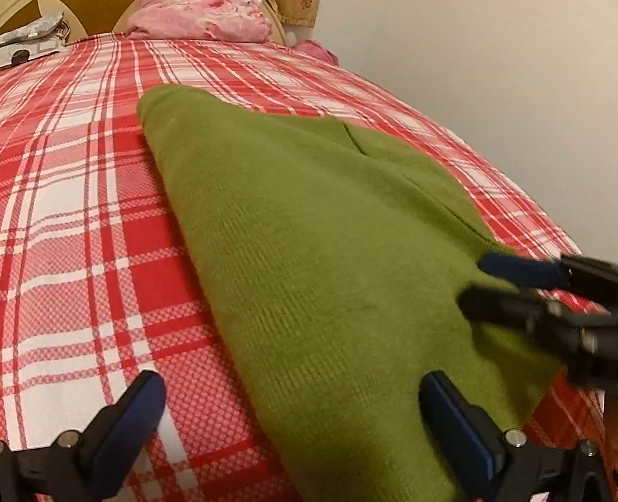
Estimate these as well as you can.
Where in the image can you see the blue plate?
No blue plate in this image.

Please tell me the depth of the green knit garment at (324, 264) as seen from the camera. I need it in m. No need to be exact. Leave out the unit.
0.11

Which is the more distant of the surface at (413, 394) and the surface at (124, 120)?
surface at (124, 120)

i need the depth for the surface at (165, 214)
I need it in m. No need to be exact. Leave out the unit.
0.17

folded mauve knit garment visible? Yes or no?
No.

